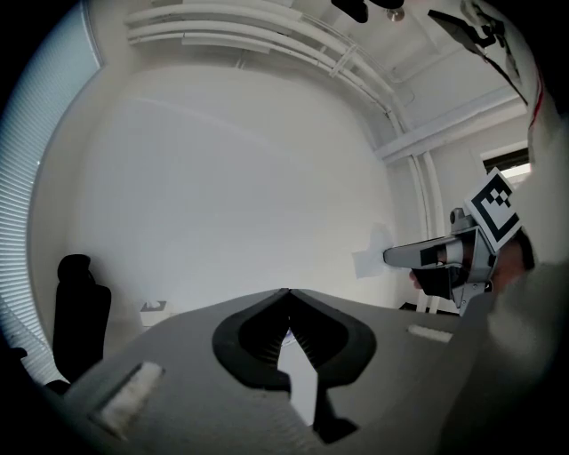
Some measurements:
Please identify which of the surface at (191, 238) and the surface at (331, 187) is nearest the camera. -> surface at (191, 238)
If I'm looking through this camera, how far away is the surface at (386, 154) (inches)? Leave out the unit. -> 49.9
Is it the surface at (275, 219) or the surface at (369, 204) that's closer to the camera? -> surface at (275, 219)
